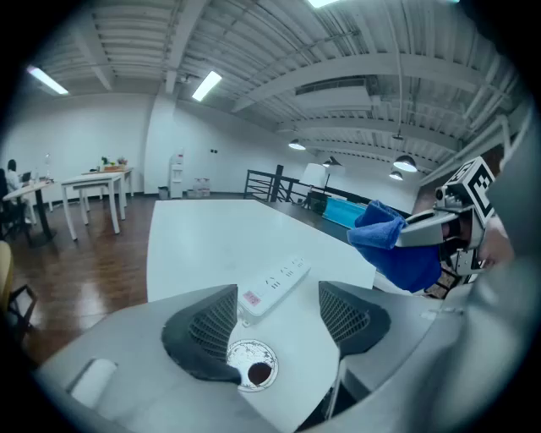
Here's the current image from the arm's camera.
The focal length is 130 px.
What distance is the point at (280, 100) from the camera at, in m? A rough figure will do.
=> 2.59 m
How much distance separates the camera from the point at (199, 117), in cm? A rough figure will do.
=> 269 cm
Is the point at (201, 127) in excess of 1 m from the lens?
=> yes
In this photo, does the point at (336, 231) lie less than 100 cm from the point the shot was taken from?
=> yes
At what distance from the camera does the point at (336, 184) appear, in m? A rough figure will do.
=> 4.84 m
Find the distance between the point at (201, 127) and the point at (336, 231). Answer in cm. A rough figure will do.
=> 413 cm
